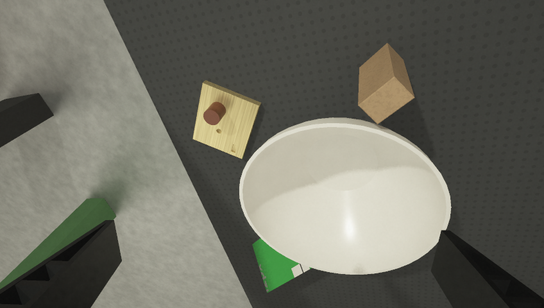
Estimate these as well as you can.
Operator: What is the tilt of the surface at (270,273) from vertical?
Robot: about 40°
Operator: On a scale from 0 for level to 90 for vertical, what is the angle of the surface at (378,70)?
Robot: about 90°
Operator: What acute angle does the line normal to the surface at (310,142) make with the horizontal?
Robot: about 48°
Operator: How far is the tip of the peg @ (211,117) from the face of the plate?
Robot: about 2.0 cm
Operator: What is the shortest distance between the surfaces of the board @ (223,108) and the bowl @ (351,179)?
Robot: about 4.5 cm
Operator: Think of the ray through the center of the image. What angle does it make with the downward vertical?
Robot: about 38°
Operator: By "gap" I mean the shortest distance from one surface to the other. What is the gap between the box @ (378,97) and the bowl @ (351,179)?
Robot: about 0.4 cm
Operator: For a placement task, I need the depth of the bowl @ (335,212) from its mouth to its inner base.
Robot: about 7.8 cm
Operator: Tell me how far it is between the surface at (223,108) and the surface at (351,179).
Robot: about 17.2 cm
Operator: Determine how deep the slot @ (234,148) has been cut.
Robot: about 0.3 cm
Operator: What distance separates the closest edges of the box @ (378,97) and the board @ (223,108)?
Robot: about 11.0 cm
